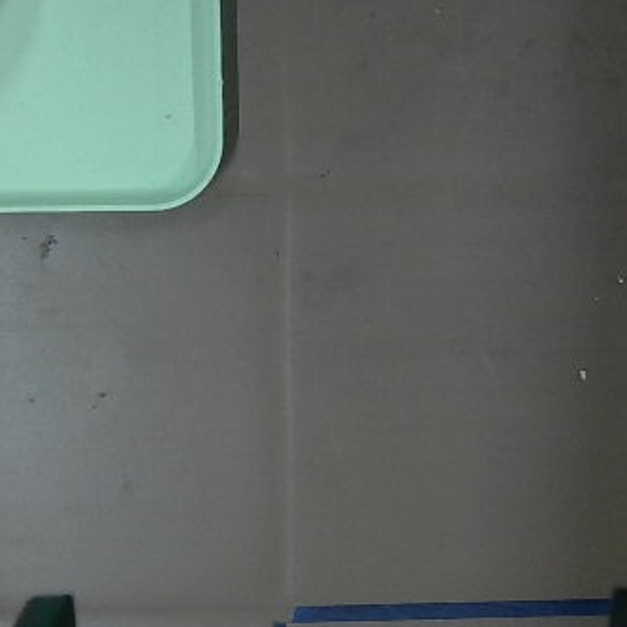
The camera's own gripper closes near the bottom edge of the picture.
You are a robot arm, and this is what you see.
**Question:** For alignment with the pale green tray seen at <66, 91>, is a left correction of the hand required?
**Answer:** yep

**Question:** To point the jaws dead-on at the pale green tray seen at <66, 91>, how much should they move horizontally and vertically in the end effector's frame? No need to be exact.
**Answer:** Go 11 cm left and 13 cm up.

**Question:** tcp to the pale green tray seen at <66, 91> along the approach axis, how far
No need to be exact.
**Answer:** 27 cm from the fingertips.

